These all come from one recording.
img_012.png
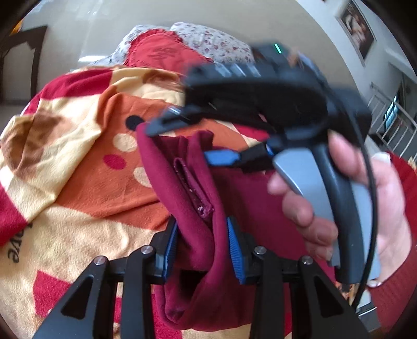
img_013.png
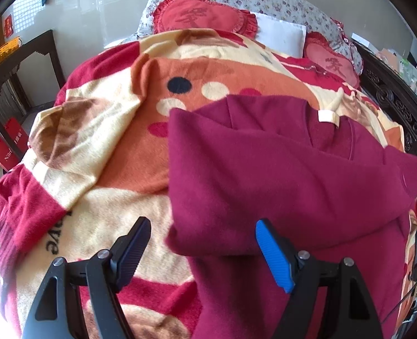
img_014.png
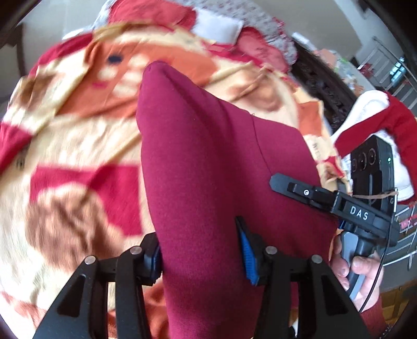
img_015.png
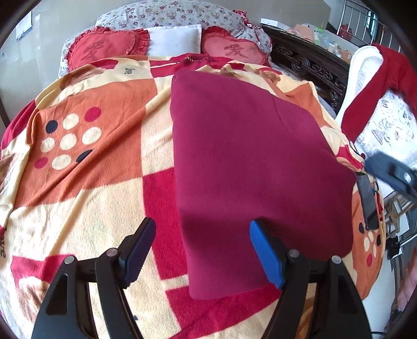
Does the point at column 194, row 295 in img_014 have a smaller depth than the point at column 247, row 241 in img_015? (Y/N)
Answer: Y
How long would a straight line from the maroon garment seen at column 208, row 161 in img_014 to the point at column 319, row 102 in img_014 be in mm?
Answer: 728
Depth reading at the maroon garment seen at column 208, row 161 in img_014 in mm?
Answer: 106
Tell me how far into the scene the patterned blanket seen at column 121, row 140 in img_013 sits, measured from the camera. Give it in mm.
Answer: 169
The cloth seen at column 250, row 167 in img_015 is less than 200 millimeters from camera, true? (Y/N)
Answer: Y
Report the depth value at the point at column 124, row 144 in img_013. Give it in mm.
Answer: 168
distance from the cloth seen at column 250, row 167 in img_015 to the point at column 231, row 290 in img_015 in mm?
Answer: 112
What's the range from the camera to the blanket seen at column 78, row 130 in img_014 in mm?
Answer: 164
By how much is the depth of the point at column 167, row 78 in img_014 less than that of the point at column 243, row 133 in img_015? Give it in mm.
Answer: 30
